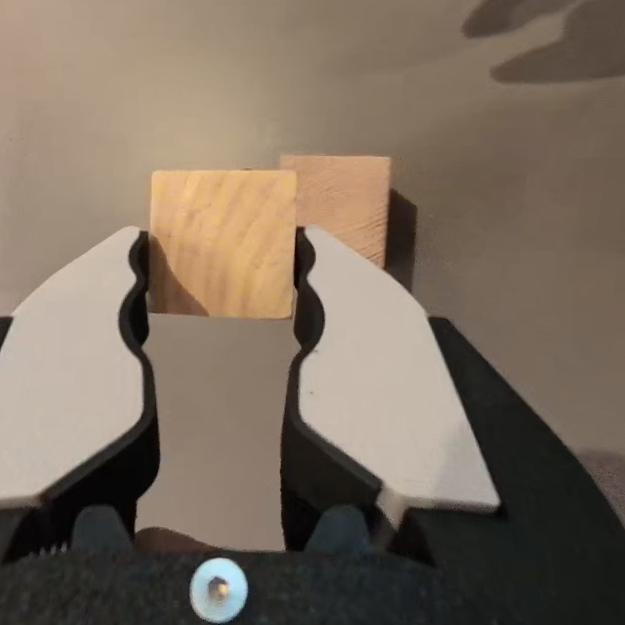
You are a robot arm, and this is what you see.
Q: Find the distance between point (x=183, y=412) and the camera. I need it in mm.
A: 279 millimeters
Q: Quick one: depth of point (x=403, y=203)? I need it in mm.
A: 265 millimeters
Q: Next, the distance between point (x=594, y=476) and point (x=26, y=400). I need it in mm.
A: 271 millimeters
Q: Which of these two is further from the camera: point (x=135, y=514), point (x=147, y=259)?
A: point (x=135, y=514)
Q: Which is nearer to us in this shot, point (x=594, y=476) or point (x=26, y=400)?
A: point (x=26, y=400)
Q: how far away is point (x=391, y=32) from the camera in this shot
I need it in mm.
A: 261 millimeters
